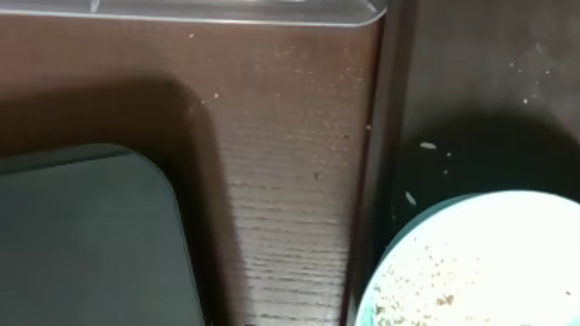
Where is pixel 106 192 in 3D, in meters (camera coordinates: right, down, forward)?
(-0.075, 0.012, 0.246)

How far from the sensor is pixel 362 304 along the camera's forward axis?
0.218 meters

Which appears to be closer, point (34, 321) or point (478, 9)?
point (478, 9)

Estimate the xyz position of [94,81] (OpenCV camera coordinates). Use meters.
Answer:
(-0.078, -0.034, 0.243)

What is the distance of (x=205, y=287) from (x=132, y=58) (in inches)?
4.05

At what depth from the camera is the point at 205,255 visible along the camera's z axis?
25.3 centimetres

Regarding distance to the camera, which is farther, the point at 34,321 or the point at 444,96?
the point at 34,321

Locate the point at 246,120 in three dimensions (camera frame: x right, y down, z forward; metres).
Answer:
(-0.017, -0.018, 0.242)

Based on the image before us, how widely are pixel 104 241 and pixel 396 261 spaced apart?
0.124 meters

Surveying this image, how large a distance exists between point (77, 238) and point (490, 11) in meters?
0.200

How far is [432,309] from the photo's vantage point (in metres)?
0.237

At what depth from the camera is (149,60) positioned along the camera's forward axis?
24.0 centimetres

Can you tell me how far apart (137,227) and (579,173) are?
0.197 metres

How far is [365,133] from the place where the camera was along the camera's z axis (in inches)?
9.48

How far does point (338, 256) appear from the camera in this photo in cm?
25.0

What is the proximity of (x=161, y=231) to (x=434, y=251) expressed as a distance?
0.117 m

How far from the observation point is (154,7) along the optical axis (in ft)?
0.774

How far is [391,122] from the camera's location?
238 mm

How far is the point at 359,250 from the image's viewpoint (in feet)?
0.815
